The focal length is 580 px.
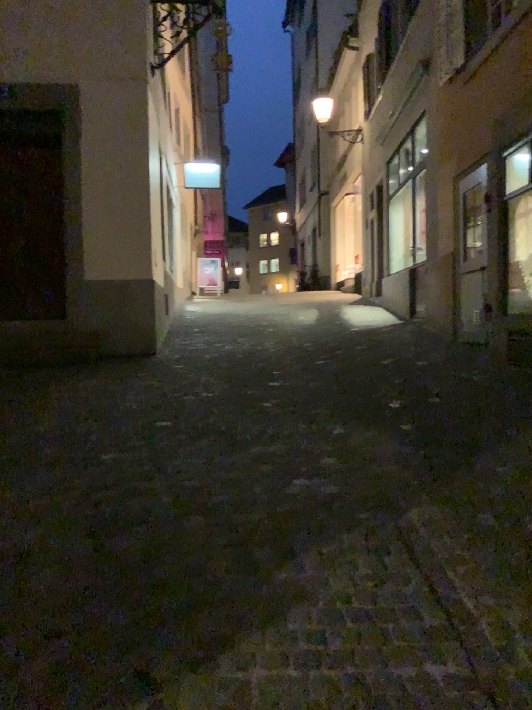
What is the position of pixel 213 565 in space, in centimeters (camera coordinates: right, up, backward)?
(-21, -88, -237)

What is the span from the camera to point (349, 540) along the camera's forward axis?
2588 mm

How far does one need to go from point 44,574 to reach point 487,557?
1.79 m

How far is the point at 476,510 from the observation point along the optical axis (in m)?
2.87

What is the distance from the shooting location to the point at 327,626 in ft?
6.53

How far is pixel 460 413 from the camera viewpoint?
442 centimetres

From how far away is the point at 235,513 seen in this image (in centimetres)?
283

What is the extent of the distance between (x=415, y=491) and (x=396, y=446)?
27.5 inches

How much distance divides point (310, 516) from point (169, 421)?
5.49 ft

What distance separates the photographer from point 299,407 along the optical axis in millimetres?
4656

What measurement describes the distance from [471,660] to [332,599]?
51 centimetres

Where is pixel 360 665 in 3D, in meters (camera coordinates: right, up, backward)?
(0.29, -0.98, -1.81)

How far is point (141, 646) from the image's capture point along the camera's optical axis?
6.16 ft

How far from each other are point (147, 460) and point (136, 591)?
4.35 feet

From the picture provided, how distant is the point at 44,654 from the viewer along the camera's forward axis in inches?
71.9

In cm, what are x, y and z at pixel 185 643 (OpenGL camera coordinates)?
(-26, -96, -190)

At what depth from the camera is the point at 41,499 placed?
2.92 m
